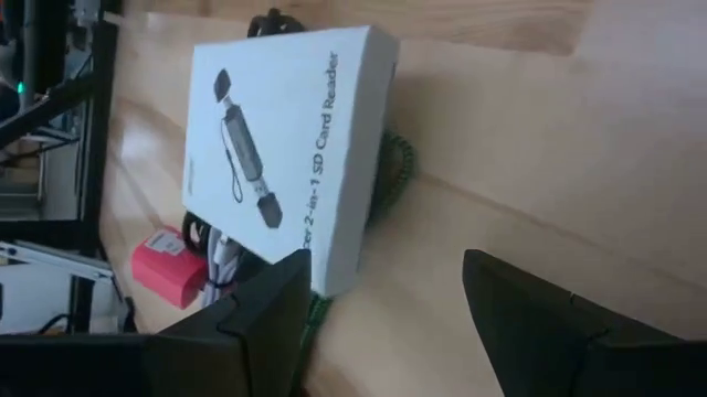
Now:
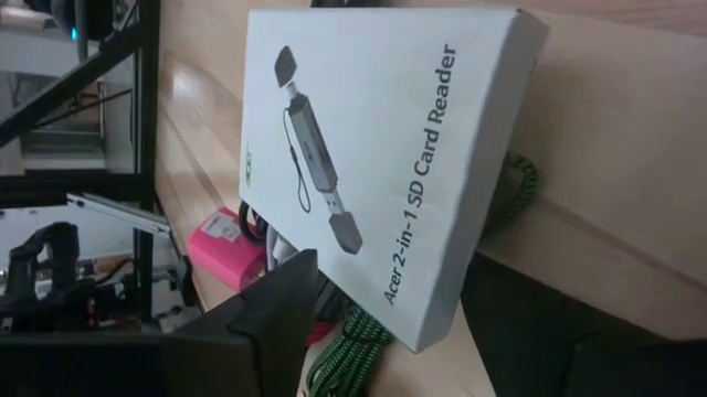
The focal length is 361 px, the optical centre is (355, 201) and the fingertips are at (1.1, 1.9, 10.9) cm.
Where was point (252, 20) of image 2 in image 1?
[196, 53]
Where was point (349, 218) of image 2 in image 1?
[272, 198]
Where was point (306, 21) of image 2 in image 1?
[238, 49]
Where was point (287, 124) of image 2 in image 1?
[223, 130]
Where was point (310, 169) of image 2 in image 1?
[242, 163]
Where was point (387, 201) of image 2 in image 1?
[298, 175]
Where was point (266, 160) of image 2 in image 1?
[207, 166]
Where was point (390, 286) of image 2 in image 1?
[303, 244]
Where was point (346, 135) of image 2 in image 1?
[268, 130]
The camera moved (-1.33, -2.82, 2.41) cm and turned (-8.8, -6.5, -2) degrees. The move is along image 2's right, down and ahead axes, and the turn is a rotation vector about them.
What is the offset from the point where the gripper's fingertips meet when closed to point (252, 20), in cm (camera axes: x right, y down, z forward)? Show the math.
Match in image 1: (196, 53)
Lens distortion: small
With the camera's turn undone = (196, 53) rotated by (8.8, 6.5, 2) degrees = (239, -14)
Disparity in y = -14 - 20 = -34 px
Pixels from centre = -14 - 201 = -215 px
Depth = (focal length * move down - pixels from centre * move ahead) / disparity = (361 * (-2.82) - (-215) * 2.41) / (-34) = (-1018.02 - (-518.15)) / (-34) = -499.87 / (-34) = 14.7 cm
Right of the camera = (x - centre x) * depth / focal length = (252 - 355) * 14.7 / 361 = -4.2 cm
Down from the camera = (y - centre y) * depth / focal length = (20 - 201) * 14.7 / 361 = -7.4 cm
Offset = (right, down, depth) - fingertips = (-4.2, -7.4, 14.7) - (1.1, 1.9, 10.9) = (-5.3, -9.3, 3.8) cm
Would the fingertips close on that exact spot? no
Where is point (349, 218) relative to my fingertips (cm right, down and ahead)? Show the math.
Match in image 1: (272, 198)
Lens distortion: small
With the camera's turn undone = (272, 198) rotated by (8.8, 6.5, 2) degrees = (315, 140)
Disparity in y = 140 - 218 = -78 px
Pixels from centre = 140 - 201 = -61 px
Depth = (focal length * move down - pixels from centre * move ahead) / disparity = (361 * (-2.82) - (-61) * 2.41) / (-78) = (-1018.02 - (-147.01)) / (-78) = -871.01 / (-78) = 11.2 cm
Right of the camera = (x - centre x) * depth / focal length = (349 - 355) * 11.2 / 361 = -0.2 cm
Down from the camera = (y - centre y) * depth / focal length = (218 - 201) * 11.2 / 361 = 0.5 cm
Offset = (right, down, depth) - fingertips = (-0.2, 0.5, 11.2) - (1.1, 1.9, 10.9) = (-1.3, -1.4, 0.3) cm
Would the fingertips close on that exact spot? maybe
